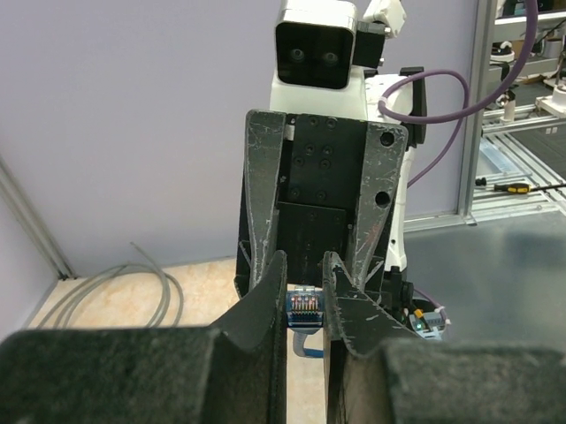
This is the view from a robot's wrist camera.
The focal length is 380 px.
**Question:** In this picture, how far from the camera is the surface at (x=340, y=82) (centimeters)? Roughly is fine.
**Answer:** Depth: 22 cm.

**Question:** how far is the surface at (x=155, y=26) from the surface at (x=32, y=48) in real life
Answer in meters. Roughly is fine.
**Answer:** It comes to 0.24 m.

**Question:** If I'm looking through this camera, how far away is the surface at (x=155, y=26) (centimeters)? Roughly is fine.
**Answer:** I'd estimate 70 cm.

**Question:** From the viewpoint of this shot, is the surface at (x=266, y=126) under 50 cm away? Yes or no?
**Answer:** yes

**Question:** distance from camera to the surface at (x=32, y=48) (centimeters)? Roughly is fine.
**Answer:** Roughly 73 cm.

